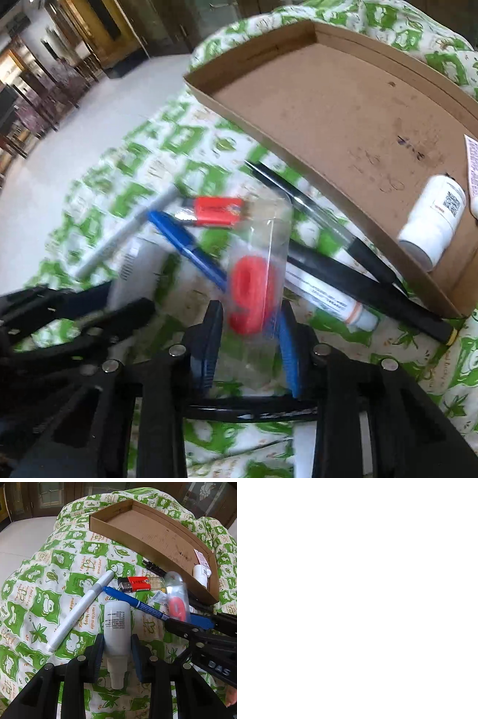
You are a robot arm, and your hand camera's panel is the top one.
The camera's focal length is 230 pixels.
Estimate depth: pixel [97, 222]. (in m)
About 0.186 m
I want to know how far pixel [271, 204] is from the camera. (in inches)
About 5.8 in
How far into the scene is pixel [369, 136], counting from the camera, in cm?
About 14.8 cm
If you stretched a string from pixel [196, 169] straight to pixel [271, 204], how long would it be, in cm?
About 7.3 cm
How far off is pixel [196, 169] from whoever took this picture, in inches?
About 7.0 in
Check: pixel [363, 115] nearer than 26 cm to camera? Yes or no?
Yes
